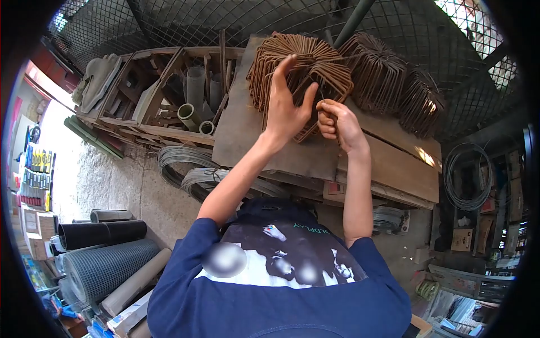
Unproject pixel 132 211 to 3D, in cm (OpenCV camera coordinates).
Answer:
(-148.1, 46.0, 135.6)

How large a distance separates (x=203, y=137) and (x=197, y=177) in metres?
0.287

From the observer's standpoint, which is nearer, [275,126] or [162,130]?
[275,126]

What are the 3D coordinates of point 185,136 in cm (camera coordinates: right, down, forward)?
(-39.6, -14.8, 71.7)

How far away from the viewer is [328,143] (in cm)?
50.4

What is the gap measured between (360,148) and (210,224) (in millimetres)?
325

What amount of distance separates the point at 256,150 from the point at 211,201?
0.136 metres

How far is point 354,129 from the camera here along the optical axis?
284mm

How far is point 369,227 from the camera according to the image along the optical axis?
1.105 ft

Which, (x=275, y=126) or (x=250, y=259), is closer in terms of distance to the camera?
(x=250, y=259)

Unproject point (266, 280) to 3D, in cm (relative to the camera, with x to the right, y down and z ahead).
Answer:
(-0.7, 14.5, 19.0)

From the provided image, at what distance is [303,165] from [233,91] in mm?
340

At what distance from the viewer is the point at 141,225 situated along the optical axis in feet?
3.976

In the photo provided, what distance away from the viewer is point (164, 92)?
0.812 m

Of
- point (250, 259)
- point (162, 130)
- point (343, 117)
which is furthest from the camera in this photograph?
point (162, 130)

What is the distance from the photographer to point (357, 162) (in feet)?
1.021

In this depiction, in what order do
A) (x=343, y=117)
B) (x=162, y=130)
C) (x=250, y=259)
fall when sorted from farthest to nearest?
1. (x=162, y=130)
2. (x=343, y=117)
3. (x=250, y=259)

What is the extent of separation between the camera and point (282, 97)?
259 mm

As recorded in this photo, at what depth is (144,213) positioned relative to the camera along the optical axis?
136.6 centimetres

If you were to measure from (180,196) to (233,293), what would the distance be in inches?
59.52

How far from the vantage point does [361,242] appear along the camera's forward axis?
1.084 ft

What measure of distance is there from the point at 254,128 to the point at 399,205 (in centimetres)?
87.7
